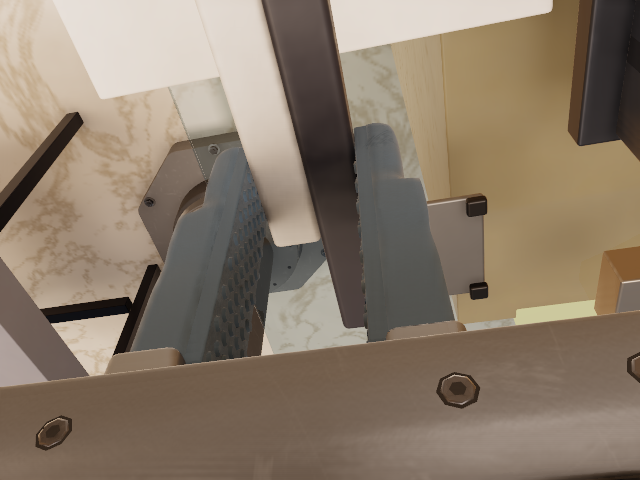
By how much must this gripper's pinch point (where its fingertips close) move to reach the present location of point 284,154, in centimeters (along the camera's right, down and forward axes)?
(-0.6, -0.1, -1.6)

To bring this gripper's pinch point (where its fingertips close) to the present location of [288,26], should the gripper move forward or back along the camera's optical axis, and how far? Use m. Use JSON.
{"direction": "back", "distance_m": 0.036}

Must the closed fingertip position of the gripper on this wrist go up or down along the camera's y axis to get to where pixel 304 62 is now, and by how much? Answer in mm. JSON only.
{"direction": "up", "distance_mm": 19}

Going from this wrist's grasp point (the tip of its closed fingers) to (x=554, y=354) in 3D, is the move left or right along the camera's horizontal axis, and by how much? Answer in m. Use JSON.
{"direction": "right", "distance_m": 0.030}

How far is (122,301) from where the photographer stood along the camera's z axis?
130.8 centimetres

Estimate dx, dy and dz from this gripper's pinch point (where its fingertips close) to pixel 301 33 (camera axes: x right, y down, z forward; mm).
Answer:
(-1, -24, -35)

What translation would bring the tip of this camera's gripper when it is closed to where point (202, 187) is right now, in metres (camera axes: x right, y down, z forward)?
(-0.253, -0.094, 1.031)

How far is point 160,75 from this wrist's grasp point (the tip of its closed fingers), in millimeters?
147

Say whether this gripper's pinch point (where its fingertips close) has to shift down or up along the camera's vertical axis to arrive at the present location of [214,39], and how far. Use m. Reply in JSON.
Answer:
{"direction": "up", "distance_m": 0.023}

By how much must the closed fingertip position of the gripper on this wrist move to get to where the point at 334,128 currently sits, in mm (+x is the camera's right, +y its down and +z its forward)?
(6, -6, -21)

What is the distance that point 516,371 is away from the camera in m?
0.062

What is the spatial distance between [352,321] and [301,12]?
97 millimetres

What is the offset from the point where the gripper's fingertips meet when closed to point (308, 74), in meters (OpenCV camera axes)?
(0.000, -0.017, -0.029)

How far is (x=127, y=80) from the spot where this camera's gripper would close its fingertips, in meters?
0.157

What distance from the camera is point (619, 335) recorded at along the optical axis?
0.063 meters

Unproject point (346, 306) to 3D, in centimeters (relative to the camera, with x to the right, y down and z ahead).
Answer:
(0.8, 2.1, 17.1)

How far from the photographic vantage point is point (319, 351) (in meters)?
0.071

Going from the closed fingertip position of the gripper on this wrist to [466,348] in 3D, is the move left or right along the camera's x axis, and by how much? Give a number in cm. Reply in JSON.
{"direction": "right", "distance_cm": 2.1}
